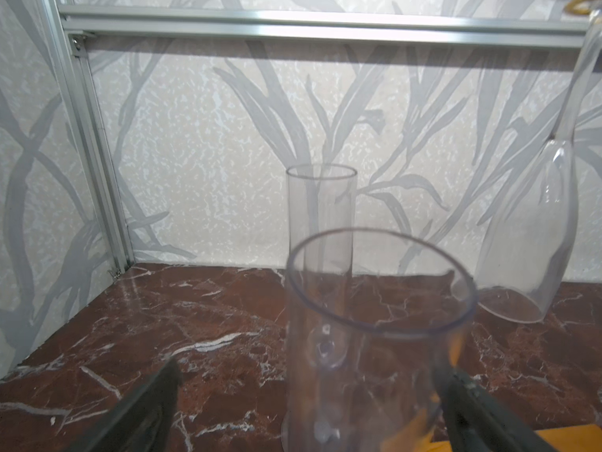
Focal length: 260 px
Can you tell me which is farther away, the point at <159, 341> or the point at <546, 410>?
point at <159, 341>
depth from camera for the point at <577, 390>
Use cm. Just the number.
30.2
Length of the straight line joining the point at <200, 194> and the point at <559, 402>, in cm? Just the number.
59.9
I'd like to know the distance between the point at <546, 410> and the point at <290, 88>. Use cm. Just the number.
53.0
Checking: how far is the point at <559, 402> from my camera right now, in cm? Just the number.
29.0
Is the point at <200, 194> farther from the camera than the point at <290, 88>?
Yes.
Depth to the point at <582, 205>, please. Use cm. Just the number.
49.9
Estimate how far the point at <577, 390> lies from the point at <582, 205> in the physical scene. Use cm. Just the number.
36.8
